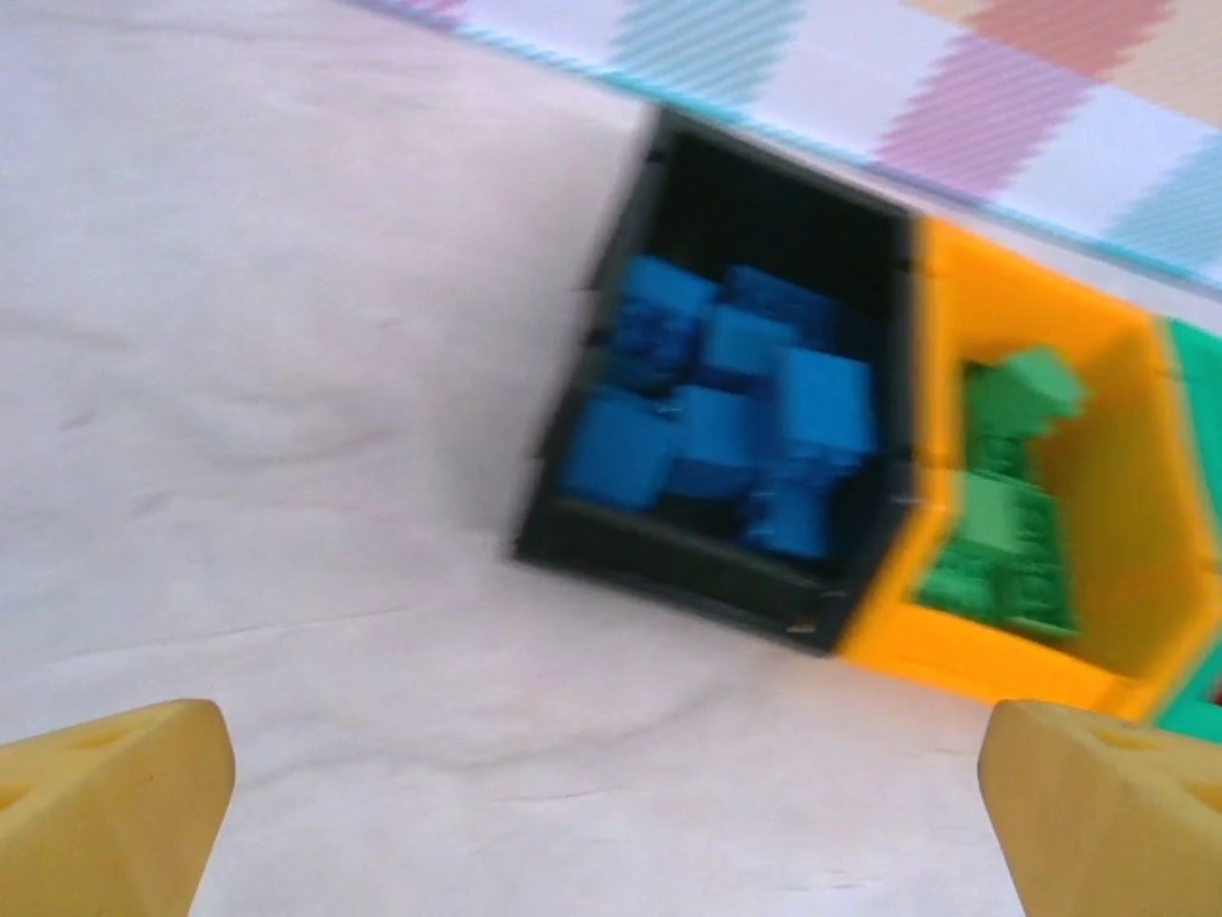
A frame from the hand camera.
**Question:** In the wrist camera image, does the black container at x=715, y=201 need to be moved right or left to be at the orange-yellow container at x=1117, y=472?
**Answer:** right

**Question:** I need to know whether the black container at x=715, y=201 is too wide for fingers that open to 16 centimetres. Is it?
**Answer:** no

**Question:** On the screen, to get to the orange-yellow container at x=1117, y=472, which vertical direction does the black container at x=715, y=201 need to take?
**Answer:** down

